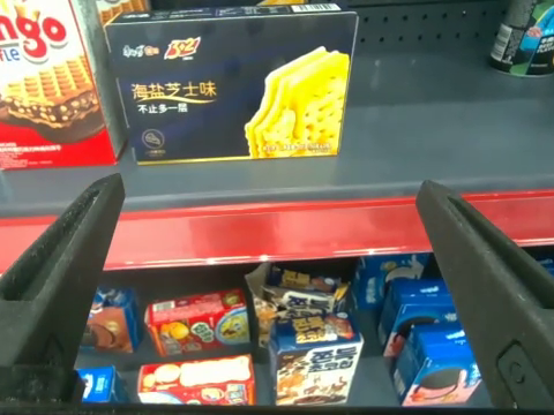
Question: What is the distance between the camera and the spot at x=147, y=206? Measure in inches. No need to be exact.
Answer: 10 inches

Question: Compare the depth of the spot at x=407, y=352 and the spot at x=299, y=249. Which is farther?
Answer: the spot at x=407, y=352

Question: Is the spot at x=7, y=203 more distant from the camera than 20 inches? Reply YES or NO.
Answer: NO

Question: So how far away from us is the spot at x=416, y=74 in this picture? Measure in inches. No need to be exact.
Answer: 17 inches

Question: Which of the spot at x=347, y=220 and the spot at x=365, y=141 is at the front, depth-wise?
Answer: the spot at x=347, y=220

